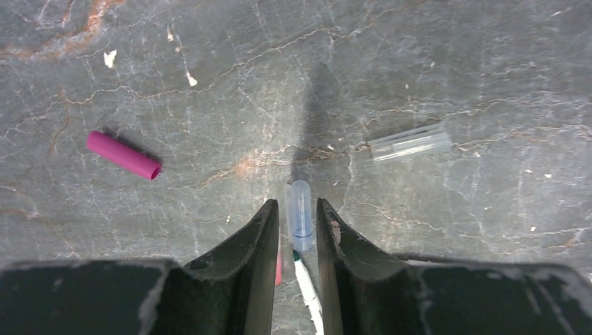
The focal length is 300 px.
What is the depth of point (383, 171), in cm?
17.2
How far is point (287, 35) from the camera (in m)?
0.15
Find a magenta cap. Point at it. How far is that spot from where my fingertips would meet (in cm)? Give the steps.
Where the fingertips would meet: pixel (296, 206), depth ~ 14.9 cm
Magenta cap: pixel (112, 150), depth ~ 17.5 cm
Forward = object depth - fingertip depth = 17.5 - 14.9 = 2.6 cm
Right of the fingertips ~ -10.8 cm
Down from the fingertips ~ -2.9 cm
Straight-line distance = sqrt(forward**2 + right**2 + down**2) = sqrt(2.6**2 + (-10.8)**2 + (-2.9)**2) = 11.5 cm
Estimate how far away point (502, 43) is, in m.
0.15
